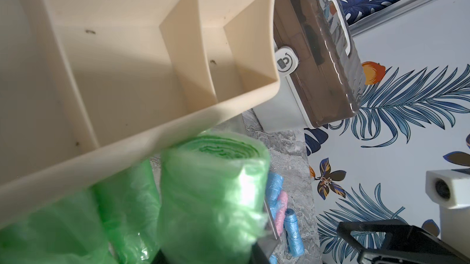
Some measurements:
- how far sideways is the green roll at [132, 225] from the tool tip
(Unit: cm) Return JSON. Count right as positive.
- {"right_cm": -4.6}
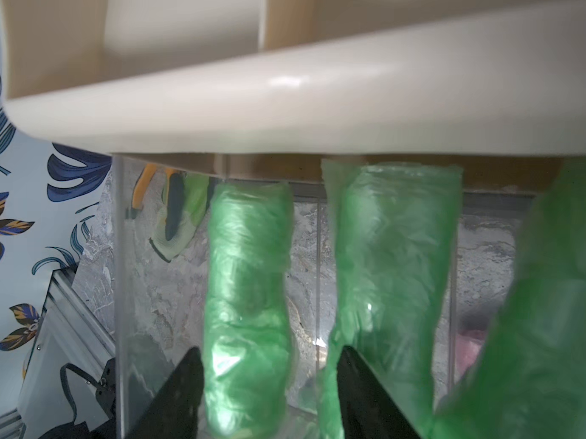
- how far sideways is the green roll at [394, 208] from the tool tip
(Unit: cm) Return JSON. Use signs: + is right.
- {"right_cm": 3.7}
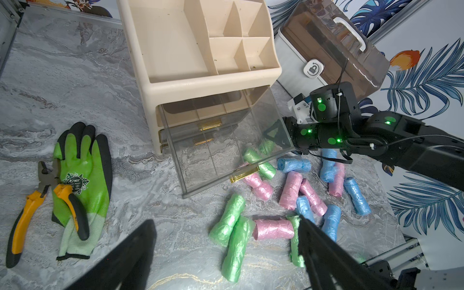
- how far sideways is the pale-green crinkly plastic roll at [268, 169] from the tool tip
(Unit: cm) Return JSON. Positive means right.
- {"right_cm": 11.0}
